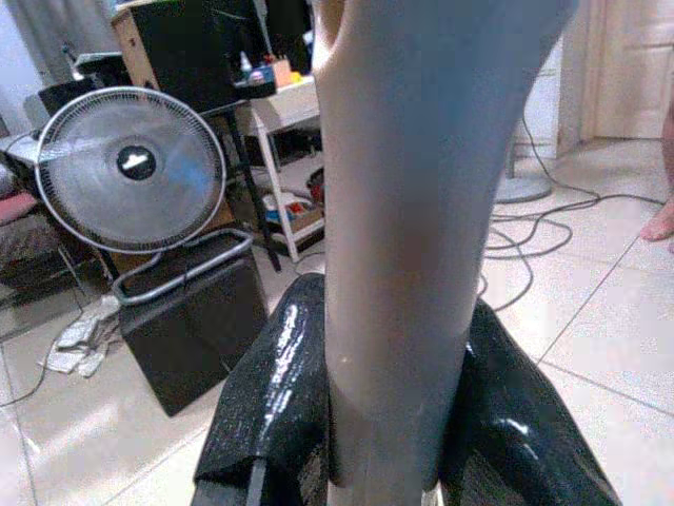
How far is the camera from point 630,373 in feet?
2.97

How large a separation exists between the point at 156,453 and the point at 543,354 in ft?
2.95

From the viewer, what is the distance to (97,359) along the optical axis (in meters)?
1.26

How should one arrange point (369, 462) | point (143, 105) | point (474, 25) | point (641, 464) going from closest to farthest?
point (474, 25) → point (369, 462) → point (641, 464) → point (143, 105)

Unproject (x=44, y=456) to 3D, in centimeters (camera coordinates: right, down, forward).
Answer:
(-67.4, 46.2, 99.0)

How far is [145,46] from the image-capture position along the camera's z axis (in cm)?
111.0

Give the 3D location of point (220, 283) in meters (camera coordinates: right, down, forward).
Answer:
(-0.287, 0.068, 1.049)

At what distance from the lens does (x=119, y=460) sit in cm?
95.1

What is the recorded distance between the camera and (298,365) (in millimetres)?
61

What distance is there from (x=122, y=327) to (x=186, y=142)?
459 millimetres

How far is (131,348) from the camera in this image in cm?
93.9

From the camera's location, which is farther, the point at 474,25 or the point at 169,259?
the point at 169,259

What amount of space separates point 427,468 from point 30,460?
125.0 cm

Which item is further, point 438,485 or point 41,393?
point 41,393

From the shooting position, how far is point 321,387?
0.06 m

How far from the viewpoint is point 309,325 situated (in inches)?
2.61

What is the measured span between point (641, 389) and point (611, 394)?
0.06 meters

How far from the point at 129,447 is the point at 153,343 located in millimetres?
247

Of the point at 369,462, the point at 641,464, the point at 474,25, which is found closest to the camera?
the point at 474,25

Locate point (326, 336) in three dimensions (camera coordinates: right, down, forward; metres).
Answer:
(-0.002, 0.012, 0.062)

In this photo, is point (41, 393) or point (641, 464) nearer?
point (641, 464)

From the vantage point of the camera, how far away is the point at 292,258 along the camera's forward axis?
1.54 m

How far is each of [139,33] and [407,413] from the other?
4.279ft
